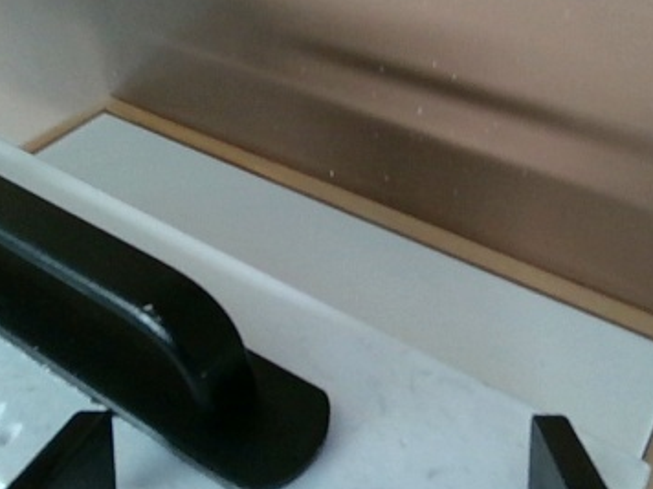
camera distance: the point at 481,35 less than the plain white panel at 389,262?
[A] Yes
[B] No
A
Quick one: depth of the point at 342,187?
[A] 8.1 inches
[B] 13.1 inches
B
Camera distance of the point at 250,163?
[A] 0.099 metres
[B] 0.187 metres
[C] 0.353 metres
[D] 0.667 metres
C
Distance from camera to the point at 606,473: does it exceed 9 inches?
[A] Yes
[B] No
B
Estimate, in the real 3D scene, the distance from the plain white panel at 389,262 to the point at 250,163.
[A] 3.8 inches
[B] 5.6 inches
A
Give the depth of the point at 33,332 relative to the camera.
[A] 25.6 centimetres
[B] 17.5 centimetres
B
